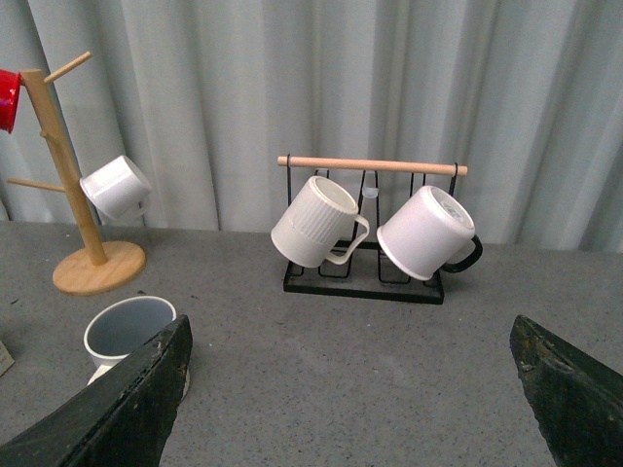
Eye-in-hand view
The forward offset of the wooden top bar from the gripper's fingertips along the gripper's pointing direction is 419 millimeters.
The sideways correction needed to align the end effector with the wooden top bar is 68 millimeters right.
